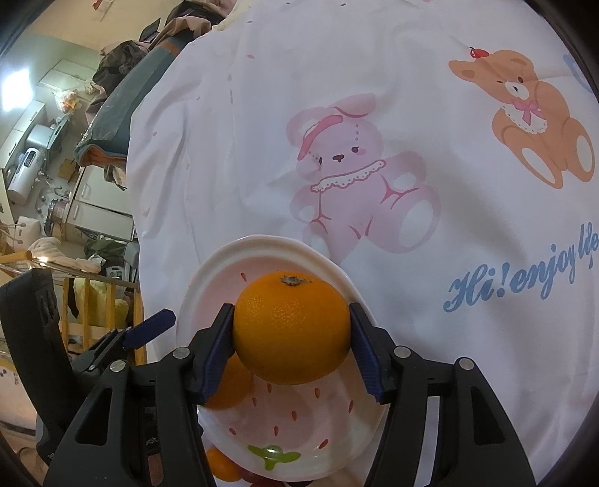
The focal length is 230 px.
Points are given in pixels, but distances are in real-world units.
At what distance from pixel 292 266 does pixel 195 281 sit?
0.099m

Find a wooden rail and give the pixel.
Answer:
(97,307)

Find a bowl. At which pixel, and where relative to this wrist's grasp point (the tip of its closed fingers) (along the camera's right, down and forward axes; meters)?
(210, 269), offset (-0.072, -0.019, 0.066)

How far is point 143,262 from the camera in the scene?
265 mm

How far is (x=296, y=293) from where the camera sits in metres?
0.100

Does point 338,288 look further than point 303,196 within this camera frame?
No

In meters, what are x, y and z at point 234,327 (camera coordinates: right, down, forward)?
(-0.025, 0.035, 0.098)

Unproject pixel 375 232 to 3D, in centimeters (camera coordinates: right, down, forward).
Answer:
(5.2, -1.1, 13.6)

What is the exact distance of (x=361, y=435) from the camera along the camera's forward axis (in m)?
0.098

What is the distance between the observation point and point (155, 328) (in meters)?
0.178

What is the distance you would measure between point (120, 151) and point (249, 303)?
1.376 feet

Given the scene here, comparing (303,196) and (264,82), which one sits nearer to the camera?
(303,196)

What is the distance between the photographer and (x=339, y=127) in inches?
6.46

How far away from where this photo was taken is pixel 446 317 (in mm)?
98

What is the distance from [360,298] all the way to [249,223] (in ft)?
0.389

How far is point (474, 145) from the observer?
9.7cm

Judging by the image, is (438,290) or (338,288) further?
(338,288)

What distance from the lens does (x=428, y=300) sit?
10.8 cm

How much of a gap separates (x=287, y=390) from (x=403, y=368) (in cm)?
12.2
